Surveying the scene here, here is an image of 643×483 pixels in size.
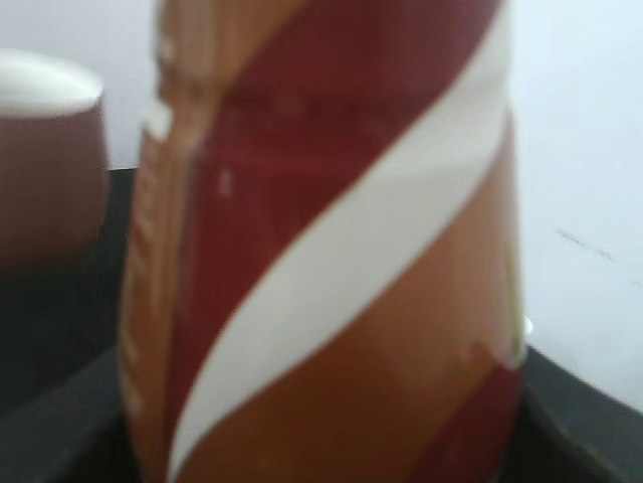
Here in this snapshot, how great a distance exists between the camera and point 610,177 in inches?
17.26

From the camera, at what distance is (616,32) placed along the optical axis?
0.406 meters

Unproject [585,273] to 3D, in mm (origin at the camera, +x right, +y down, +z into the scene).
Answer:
(246, 47, 467)

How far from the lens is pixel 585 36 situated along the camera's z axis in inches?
16.27

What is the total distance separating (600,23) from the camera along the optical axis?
1.339 ft

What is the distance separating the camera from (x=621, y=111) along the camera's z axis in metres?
0.419

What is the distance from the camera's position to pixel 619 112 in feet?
1.375

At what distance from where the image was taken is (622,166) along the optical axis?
43.2cm

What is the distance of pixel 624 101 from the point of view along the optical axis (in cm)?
41.6

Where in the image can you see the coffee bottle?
(331,263)
